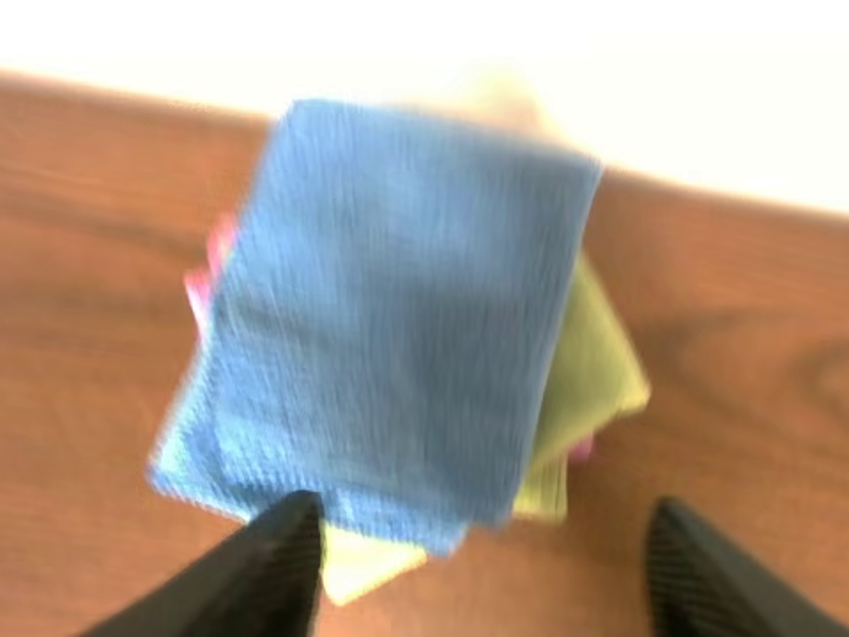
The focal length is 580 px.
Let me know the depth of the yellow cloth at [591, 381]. around 22.2 cm
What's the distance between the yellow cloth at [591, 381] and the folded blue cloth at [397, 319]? around 7.8 cm
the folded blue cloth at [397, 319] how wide around 11.5 cm
